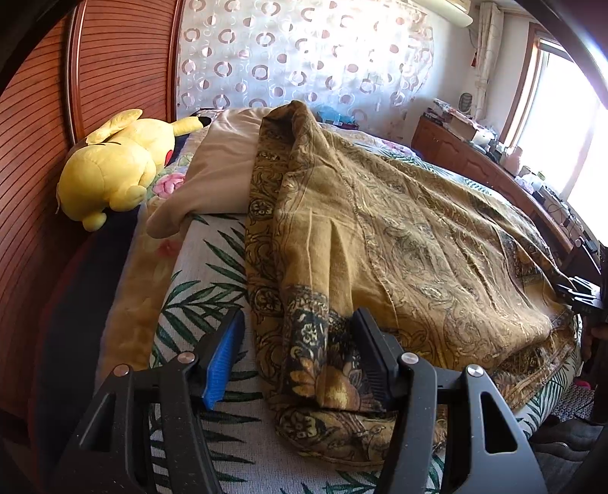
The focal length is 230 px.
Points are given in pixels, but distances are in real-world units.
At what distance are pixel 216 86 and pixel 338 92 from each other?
1.003m

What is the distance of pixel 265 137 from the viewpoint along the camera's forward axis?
218 millimetres

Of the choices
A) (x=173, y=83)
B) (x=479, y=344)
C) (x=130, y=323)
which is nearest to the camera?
(x=479, y=344)

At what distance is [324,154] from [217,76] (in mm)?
1942

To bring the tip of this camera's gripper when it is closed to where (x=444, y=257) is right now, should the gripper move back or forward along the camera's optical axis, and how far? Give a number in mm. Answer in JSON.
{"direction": "forward", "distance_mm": 23}

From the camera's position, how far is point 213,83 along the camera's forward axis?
1.433 meters

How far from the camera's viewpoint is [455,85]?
1.412 meters

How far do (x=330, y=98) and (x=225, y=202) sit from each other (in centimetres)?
197.2

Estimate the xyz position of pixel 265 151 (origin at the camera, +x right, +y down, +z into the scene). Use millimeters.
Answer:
(-30, -96, 200)

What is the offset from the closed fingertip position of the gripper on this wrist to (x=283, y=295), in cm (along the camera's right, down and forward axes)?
(-0.6, -1.7, -2.9)

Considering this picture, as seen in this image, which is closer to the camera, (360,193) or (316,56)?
(360,193)

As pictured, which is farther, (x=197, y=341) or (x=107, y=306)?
(x=107, y=306)

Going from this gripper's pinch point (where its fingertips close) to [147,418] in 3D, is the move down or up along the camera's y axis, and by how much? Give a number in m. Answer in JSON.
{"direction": "down", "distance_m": 0.022}

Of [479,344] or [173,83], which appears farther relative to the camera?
[173,83]

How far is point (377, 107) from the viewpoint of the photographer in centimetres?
167.8

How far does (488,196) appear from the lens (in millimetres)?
331

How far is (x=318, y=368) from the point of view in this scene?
0.081m

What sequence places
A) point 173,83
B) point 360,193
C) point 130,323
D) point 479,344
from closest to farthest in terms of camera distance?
point 479,344 < point 360,193 < point 130,323 < point 173,83

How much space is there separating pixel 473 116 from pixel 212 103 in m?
2.277

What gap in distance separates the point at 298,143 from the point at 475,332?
18.4cm

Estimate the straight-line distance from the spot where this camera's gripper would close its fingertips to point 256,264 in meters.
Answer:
0.038

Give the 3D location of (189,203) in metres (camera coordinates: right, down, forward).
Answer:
(-0.085, -0.042, 0.168)

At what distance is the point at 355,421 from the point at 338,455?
18mm

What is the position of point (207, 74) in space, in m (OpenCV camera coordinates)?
(-0.726, -1.460, 1.363)

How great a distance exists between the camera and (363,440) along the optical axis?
0.075 metres

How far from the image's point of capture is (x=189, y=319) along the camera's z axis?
0.113 meters

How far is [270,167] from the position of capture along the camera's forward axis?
0.606 ft
